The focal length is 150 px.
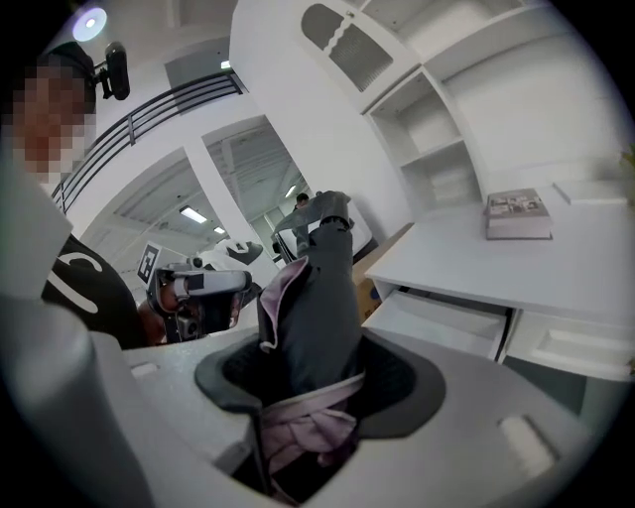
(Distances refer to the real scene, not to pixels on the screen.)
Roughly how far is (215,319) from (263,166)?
3693 mm

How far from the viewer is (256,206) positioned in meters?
3.690

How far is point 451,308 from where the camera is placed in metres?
0.309

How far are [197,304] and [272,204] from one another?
4025 mm

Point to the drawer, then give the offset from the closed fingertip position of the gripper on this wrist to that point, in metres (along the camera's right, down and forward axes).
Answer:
(446, 322), offset (0.385, 0.152, 0.230)

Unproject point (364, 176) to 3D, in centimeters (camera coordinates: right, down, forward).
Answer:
(32.3, -53.9, 95.4)

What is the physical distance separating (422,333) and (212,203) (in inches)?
69.12

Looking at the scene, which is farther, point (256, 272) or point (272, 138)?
point (272, 138)

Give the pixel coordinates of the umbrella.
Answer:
(317, 299)

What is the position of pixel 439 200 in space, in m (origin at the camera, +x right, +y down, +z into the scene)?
(0.633, -0.274, 0.637)

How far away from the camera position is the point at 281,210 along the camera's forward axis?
152.68 inches

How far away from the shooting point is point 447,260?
12.16 inches

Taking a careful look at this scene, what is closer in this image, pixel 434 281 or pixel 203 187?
pixel 434 281

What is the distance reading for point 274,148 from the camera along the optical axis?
2.596 metres

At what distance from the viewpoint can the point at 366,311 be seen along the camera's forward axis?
0.624 meters

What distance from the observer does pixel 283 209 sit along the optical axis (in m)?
3.901

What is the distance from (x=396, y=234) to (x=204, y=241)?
198.81 inches

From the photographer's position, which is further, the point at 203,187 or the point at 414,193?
the point at 203,187

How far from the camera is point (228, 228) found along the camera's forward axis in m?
1.296
